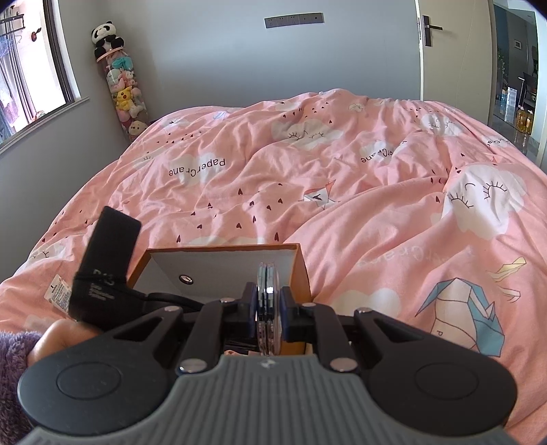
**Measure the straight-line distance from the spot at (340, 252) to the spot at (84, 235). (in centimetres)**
approximately 56.9 cm

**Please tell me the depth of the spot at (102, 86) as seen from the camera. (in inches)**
approximately 64.2 in

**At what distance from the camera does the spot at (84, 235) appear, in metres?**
approximately 0.504 m

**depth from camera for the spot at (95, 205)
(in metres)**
approximately 0.665 m

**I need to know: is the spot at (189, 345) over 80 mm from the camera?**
no

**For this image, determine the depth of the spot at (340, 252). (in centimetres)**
approximately 33.6 cm

